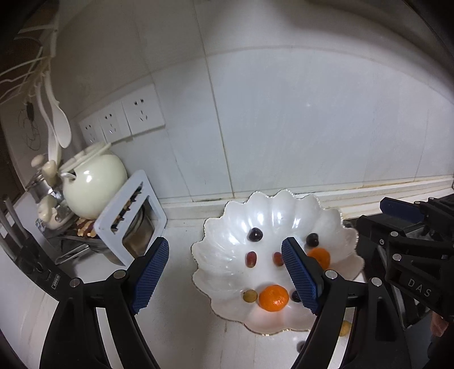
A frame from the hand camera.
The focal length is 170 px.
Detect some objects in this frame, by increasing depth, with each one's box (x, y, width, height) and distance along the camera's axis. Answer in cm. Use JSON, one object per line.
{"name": "orange tangerine", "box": [259, 285, 30, 27], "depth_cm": 21.3}
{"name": "dark purple grape", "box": [291, 290, 10, 13], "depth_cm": 22.5}
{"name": "orange tangerine", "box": [307, 247, 23, 23], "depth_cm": 24.3}
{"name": "cream ceramic pot", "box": [60, 143, 67, 76], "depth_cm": 25.0}
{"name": "dark purple grape", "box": [306, 233, 13, 14], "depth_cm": 29.4}
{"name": "white wall socket", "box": [121, 84, 44, 51], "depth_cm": 30.0}
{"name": "white wall socket", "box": [97, 100, 34, 43], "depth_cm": 31.5}
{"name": "white scalloped bowl", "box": [191, 190, 173, 145], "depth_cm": 31.9}
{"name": "white wall socket", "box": [78, 114, 27, 32], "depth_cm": 33.1}
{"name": "dark purple grape", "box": [248, 227, 15, 15], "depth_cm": 33.6}

